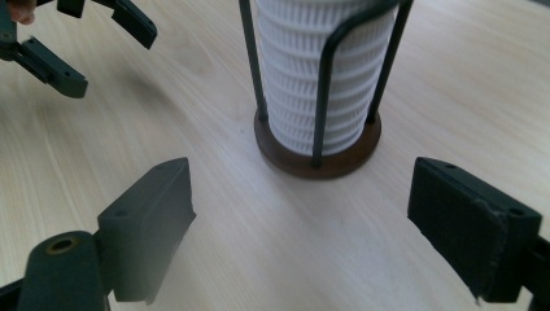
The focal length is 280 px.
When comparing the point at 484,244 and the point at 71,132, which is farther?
the point at 71,132

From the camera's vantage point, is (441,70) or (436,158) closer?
(436,158)

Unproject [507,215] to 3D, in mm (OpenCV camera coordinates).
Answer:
(53, 14, 63)

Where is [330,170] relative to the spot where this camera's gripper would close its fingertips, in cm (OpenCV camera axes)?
(3.3, 0.5, 9.8)

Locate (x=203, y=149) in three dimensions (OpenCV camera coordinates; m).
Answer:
(-0.062, -0.005, 0.245)

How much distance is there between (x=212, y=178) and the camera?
229 mm

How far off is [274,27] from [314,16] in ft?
0.083

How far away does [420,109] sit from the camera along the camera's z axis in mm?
252

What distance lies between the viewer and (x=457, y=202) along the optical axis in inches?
3.02

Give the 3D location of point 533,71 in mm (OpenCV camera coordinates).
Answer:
(247, -79, 267)

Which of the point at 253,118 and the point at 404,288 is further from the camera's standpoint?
the point at 253,118

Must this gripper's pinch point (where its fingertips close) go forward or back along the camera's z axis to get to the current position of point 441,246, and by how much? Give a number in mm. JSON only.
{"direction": "back", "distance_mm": 28}

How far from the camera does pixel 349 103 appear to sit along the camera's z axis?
0.175 metres

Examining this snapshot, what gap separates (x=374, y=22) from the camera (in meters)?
0.134

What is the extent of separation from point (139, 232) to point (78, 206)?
0.205 metres

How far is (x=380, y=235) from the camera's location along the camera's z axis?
0.642 ft

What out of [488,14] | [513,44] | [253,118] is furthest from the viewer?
[488,14]

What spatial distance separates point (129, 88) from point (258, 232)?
0.209 m

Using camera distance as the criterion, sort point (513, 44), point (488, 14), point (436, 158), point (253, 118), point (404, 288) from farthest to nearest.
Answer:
point (488, 14) → point (513, 44) → point (253, 118) → point (436, 158) → point (404, 288)

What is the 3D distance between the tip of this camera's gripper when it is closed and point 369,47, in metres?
0.082

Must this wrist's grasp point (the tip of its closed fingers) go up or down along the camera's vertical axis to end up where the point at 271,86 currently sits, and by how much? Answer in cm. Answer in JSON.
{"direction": "up", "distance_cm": 5.2}

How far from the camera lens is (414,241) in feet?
0.629

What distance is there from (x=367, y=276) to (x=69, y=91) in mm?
233

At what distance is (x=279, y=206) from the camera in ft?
0.695

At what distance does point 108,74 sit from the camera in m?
0.308

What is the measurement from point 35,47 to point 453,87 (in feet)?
1.082

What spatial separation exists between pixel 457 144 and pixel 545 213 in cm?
7.1
